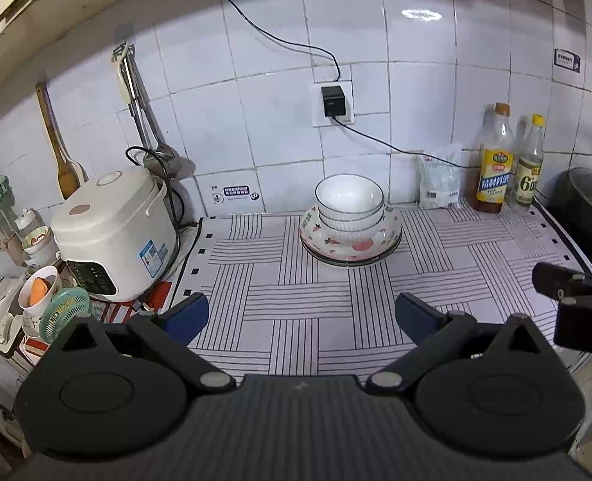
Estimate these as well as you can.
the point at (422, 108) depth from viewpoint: 52.7cm
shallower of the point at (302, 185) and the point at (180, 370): the point at (180, 370)
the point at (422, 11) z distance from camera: 38.8cm
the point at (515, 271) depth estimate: 45.2cm
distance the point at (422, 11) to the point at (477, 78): 18.9cm
